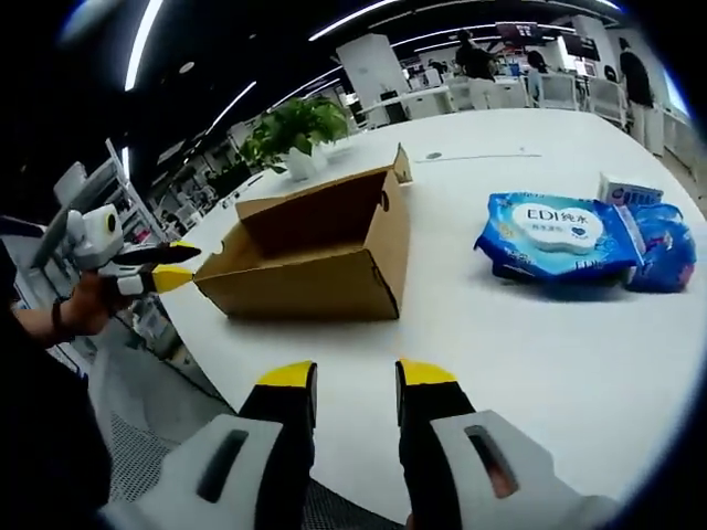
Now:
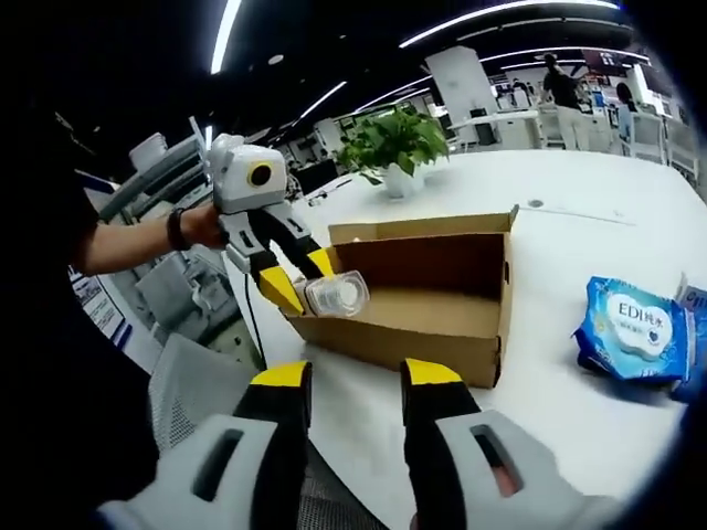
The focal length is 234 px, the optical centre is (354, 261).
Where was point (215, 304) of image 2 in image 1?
[157, 331]
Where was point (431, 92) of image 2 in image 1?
[342, 81]
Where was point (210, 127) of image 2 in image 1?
[126, 148]
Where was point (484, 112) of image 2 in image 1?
[395, 93]
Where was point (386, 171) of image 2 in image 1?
[287, 157]
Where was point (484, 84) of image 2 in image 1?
[394, 67]
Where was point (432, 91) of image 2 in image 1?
[343, 80]
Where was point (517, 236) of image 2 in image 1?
[416, 184]
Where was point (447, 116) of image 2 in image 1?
[358, 103]
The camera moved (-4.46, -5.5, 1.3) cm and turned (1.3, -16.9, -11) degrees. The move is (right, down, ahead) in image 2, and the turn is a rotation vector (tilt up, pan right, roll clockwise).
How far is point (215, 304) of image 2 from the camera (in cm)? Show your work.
In image 1: (157, 331)
Lens distortion: too large to triangulate
Estimated depth ≈ 207.3 cm
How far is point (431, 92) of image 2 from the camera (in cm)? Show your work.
In image 1: (342, 81)
Lens distortion: too large to triangulate
Estimated depth ≈ 450.3 cm
